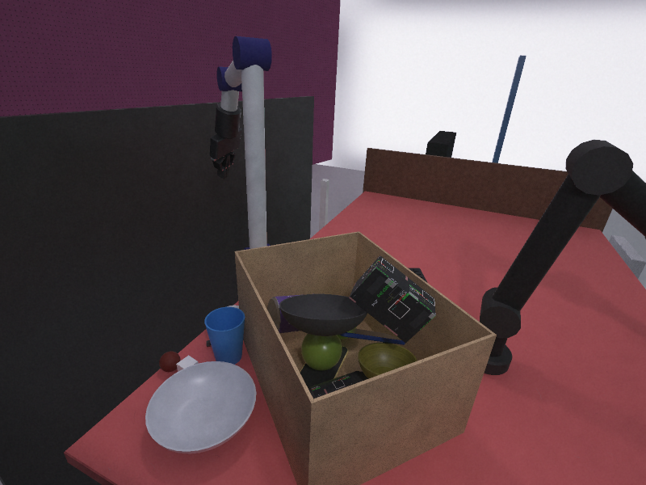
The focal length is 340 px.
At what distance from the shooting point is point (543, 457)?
571mm

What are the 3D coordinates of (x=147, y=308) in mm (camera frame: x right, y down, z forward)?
(-547, 205, 1069)

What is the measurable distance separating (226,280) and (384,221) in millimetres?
715

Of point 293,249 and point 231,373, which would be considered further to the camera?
point 293,249

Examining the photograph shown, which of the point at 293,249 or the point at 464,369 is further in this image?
the point at 293,249

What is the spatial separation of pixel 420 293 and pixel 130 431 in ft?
1.782

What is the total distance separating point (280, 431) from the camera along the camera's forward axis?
56.6 centimetres

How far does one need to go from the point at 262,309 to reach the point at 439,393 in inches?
11.73

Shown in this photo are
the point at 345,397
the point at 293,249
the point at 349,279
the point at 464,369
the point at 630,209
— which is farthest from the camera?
the point at 349,279

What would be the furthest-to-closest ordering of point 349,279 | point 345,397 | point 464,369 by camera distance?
point 349,279 > point 464,369 > point 345,397

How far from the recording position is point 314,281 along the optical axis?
32.71 inches

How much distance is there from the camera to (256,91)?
0.623 metres

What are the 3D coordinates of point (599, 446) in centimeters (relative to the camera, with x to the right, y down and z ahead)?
(47.7, 35.2, 59.2)

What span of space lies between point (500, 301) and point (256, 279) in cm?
50.5

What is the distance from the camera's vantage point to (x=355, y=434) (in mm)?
456

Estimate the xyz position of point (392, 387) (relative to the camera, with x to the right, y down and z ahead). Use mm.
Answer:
(90, 189, 447)

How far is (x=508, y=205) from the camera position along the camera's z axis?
161.7cm

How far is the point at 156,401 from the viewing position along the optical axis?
596 mm

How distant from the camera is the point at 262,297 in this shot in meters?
0.783

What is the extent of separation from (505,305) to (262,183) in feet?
1.779

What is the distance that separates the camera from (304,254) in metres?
0.785

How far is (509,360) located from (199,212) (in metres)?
1.011

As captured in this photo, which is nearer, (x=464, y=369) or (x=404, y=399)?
(x=404, y=399)
